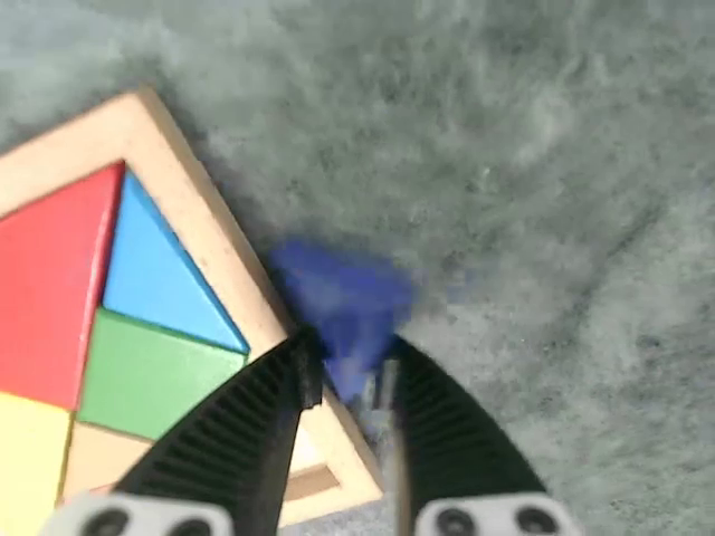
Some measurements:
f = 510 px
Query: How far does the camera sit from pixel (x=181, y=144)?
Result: 0.107 m
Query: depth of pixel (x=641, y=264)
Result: 0.117 m
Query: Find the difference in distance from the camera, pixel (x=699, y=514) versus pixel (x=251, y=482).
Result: 0.076 m
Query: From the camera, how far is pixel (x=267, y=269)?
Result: 0.123 m
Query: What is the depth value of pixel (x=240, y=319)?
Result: 0.125 m
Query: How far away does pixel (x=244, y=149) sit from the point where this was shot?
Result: 0.109 m
